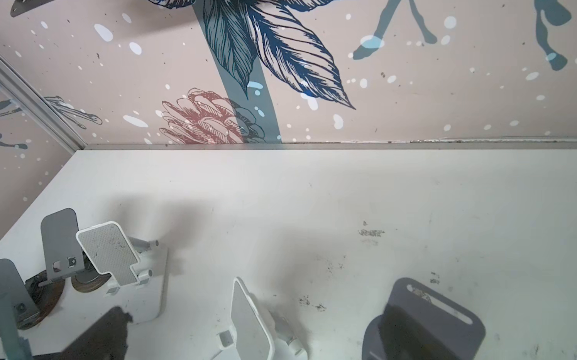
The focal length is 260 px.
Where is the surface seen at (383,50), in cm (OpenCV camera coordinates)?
(13.0, -16.9, 37.7)

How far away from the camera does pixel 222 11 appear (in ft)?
1.224

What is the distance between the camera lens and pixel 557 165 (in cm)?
37.5

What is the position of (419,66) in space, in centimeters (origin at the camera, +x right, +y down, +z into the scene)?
(17.8, -14.9, 38.4)

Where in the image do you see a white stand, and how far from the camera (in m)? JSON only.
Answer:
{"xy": [252, 335], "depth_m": 0.222}

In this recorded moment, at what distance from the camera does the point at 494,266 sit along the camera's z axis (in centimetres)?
32.0

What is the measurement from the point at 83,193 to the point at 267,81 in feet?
1.599

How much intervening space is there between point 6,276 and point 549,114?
2.669 ft

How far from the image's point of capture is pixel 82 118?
621mm

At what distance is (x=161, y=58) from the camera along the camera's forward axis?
45.2cm

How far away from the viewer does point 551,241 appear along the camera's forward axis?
326 millimetres

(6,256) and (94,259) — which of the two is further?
(6,256)

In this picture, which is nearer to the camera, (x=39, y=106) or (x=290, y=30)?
(x=290, y=30)

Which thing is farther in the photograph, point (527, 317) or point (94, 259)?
point (94, 259)

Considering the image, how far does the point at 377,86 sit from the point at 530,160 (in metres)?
0.214

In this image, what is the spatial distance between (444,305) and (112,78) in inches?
25.17

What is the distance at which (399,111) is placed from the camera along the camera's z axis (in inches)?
17.36

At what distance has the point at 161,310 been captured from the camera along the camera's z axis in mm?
355
